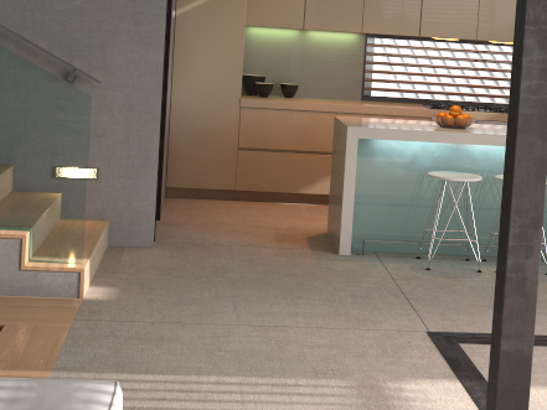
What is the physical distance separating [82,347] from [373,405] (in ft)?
4.79

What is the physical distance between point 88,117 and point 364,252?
7.96ft

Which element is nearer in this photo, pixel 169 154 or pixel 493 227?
pixel 493 227

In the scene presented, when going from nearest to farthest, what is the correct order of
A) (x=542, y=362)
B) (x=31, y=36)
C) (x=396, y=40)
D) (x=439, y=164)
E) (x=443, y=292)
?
(x=542, y=362), (x=443, y=292), (x=31, y=36), (x=439, y=164), (x=396, y=40)

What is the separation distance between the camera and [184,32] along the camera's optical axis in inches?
369

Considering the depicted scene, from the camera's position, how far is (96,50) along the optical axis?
7332 mm

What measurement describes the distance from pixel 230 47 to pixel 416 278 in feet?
10.5

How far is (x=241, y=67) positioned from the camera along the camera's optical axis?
372 inches

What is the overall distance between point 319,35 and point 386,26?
693mm

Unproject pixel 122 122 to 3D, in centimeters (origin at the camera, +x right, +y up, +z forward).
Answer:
(-102, 56, 743)

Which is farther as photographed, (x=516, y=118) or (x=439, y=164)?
(x=439, y=164)

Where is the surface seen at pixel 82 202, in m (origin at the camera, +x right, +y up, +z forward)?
(-1.06, 0.02, 6.17)

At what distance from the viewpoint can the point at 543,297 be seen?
6.76m

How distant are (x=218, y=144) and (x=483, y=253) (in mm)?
2716

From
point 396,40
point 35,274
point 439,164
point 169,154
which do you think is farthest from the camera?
point 396,40

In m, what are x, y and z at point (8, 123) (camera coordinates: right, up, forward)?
(-1.45, 0.45, 6.07)

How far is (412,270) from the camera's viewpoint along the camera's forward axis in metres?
7.31

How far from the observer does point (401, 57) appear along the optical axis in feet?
33.7

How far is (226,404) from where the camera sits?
465 centimetres

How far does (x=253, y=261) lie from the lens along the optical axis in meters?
7.31

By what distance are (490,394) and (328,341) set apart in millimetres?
1682

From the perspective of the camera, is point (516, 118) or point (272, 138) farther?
point (272, 138)

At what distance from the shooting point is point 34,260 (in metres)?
6.21
